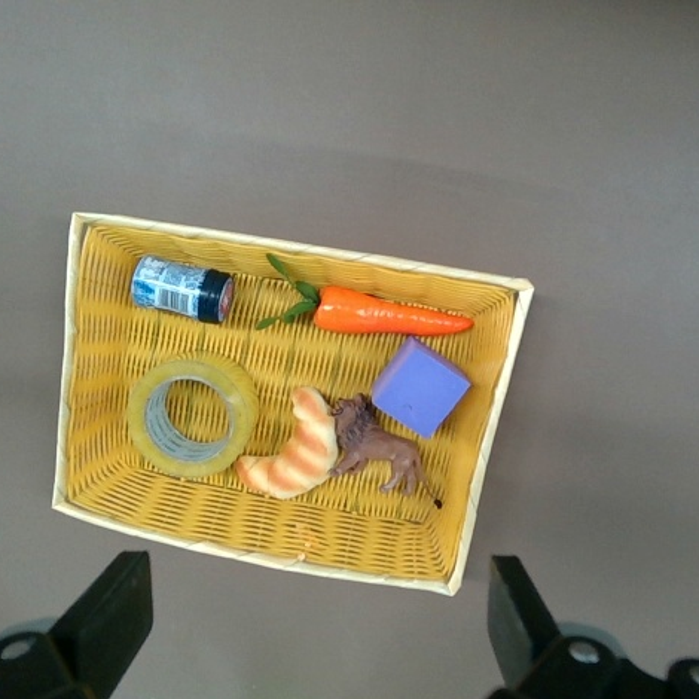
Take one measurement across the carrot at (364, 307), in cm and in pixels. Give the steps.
Actual span ≈ 15.4 cm
Edge pixels: (303, 297), (470, 325)
Span in the image = √((470 - 303)² + (325 - 297)²) = 169 px
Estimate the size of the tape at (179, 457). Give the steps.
Actual span ≈ 11.9 cm
Edge pixels: (130, 433), (258, 401)
Span in the image = √((258 - 130)² + (433 - 401)²) = 132 px
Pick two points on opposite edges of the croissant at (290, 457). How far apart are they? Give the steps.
Actual span ≈ 10.1 cm
Edge pixels: (263, 492), (329, 411)
Span in the image = √((329 - 263)² + (492 - 411)²) = 104 px
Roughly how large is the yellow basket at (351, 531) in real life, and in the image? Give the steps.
Actual span ≈ 38.3 cm
Edge pixels: (63, 370), (493, 438)
Span in the image = √((493 - 63)² + (438 - 370)²) = 435 px
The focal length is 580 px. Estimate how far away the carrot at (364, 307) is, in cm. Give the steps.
Depth = focal length × actual span / span in the image = 580 × 15.4 / 169 = 52.9 cm
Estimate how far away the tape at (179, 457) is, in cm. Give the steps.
Depth = focal length × actual span / span in the image = 580 × 11.9 / 132 = 52.3 cm
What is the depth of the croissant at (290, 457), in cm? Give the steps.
Depth = focal length × actual span / span in the image = 580 × 10.1 / 104 = 56.3 cm
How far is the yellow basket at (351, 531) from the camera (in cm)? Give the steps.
Depth = focal length × actual span / span in the image = 580 × 38.3 / 435 = 51.1 cm
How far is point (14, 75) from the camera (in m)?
0.52
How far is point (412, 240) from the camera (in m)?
0.53
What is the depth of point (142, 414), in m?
0.52
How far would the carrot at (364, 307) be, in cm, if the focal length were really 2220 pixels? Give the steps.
Depth = focal length × actual span / span in the image = 2220 × 15.4 / 169 = 202.3 cm
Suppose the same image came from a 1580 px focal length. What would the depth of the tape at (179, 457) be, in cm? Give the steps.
Depth = focal length × actual span / span in the image = 1580 × 11.9 / 132 = 142.4 cm
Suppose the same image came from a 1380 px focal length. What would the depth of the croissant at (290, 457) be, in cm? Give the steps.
Depth = focal length × actual span / span in the image = 1380 × 10.1 / 104 = 134.0 cm
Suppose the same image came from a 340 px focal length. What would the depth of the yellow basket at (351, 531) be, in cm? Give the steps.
Depth = focal length × actual span / span in the image = 340 × 38.3 / 435 = 29.9 cm
